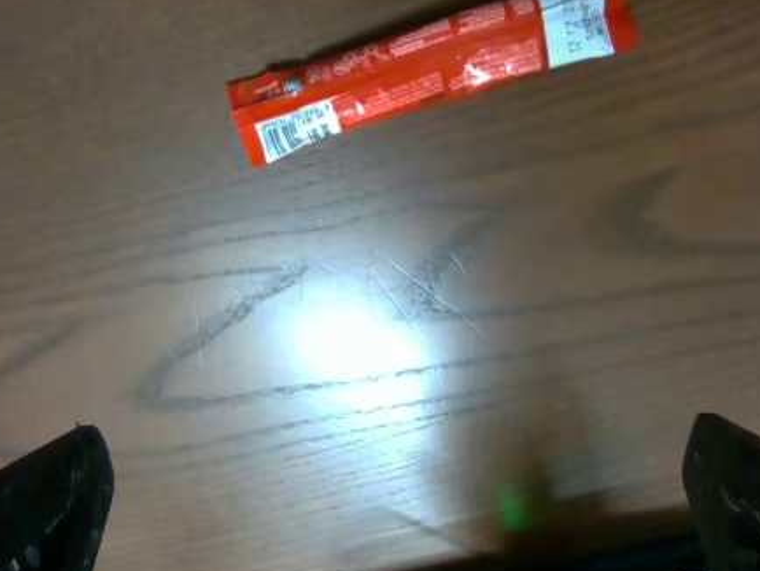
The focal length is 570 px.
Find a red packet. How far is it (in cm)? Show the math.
Location: (557, 27)
Endpoints: (238, 128), (626, 2)
Span in pixels = sqrt((626 - 238)^2 + (128 - 2)^2) = 408 px
Real span: about 15.5 cm
Distance = focal length * real span / span in pixels = 570 * 15.5 / 408 = 21.7 cm
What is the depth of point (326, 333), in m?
0.264
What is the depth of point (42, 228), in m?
0.244
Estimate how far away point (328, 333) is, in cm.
26.4
